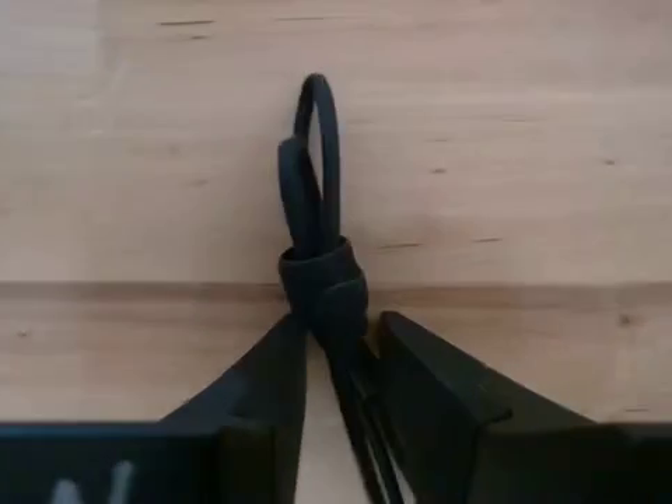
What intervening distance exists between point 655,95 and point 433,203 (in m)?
0.06

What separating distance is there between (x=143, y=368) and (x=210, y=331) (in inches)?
0.79

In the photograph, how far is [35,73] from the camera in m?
0.10

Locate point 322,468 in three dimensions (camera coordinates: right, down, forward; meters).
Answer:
(-0.004, 0.056, 0.115)

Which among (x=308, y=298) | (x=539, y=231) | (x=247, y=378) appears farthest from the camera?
(x=539, y=231)

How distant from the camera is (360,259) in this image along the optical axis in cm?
11.3

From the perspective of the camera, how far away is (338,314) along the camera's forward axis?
0.302ft

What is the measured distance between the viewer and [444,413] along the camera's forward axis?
7.0 centimetres

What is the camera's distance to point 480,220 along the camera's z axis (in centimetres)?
11.6

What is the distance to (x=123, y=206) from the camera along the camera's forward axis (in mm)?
104

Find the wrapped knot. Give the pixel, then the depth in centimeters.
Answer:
(325, 289), 9.0 centimeters

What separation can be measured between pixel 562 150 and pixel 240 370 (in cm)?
9.4

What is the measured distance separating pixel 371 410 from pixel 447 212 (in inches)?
2.00

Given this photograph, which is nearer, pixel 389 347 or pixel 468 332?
pixel 389 347

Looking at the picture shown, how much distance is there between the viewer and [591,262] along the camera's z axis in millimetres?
121

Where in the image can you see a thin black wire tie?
(322, 252)

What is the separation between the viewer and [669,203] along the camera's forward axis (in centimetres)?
12.1

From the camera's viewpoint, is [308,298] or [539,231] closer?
[308,298]

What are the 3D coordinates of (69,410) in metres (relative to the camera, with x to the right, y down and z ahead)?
(-0.068, 0.041, 0.110)
